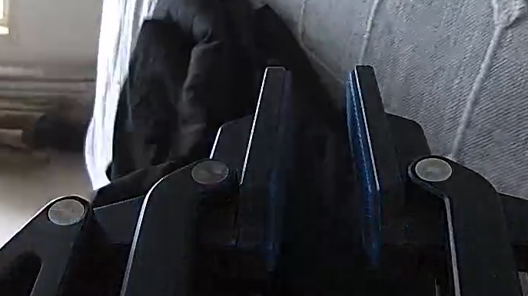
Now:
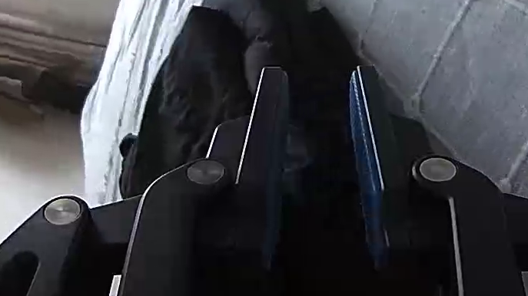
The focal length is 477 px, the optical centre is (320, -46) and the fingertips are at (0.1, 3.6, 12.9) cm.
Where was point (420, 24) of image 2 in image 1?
[347, 5]
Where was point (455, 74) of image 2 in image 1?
[384, 51]
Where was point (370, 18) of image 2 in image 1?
[304, 8]
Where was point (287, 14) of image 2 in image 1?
[229, 14]
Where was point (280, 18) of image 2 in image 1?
[223, 19]
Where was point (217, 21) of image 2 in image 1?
[167, 30]
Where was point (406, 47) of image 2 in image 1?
[339, 31]
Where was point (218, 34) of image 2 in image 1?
[170, 42]
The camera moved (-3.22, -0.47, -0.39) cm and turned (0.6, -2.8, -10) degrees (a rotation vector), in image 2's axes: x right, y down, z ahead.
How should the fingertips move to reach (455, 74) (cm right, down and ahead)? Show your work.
In image 1: (384, 51)
Lens distortion: too large to triangulate
Depth ≈ 21.4 cm
Right of the camera ≈ 6.4 cm
Down from the camera ≈ 5.7 cm
From the fingertips = (right, down, depth) − fingertips = (6.4, 5.7, 21.4) − (0.1, 3.6, 12.9) = (6.3, 2.1, 8.5) cm
Between the fingers? no
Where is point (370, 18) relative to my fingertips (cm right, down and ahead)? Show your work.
In image 1: (304, 8)
Lens distortion: small
Corrected for the turn = (304, 8) rotated by (-0.6, 2.8, 10) degrees = (318, 11)
Disparity in x = 318 − 370 = -52 px
Pixels from centre = 318 − 320 = -2 px
Depth = (focal length × move right − pixels from centre × move ahead) ÷ disparity = (477 × (-3.22) − (-2) × (-0.39)) ÷ (-52) = (-1535.94 − 0.78) ÷ (-52) = -1536.72 ÷ (-52) = 29.6 cm
Right of the camera = (x − centre x) × depth ÷ focal length = (370 − 320) × 29.6 ÷ 477 = 3.1 cm
Down from the camera = (y − centre y) × depth ÷ focal length = (18 − (-46)) × 29.6 ÷ 477 = 4.0 cm
From the fingertips = (right, down, depth) − fingertips = (3.1, 4.0, 29.6) − (0.1, 3.6, 12.9) = (3.0, 0.4, 16.7) cm
Between the fingers? no
